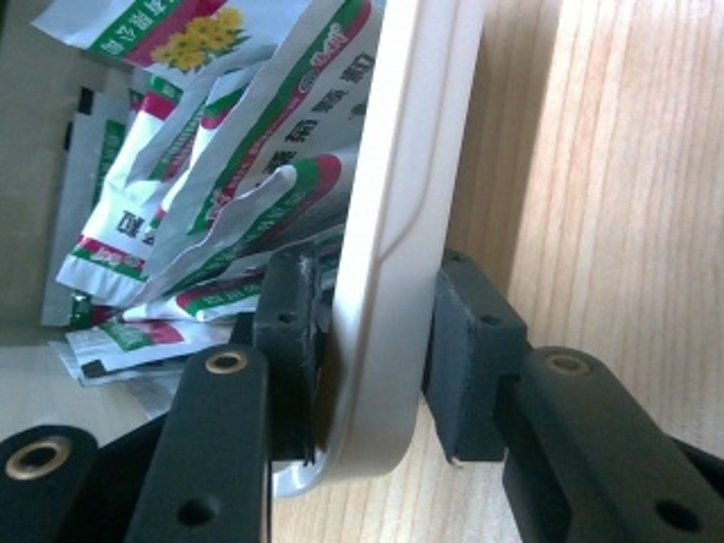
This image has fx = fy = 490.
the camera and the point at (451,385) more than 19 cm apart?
No
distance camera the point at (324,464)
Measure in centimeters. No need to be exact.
Roughly 8 cm from the viewpoint.
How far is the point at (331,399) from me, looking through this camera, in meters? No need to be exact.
The depth is 0.08 m.
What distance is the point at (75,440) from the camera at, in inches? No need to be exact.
It's roughly 2 in from the lens.
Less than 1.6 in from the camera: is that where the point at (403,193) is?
No
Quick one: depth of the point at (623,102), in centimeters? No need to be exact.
The camera is 11 cm from the point at (623,102).
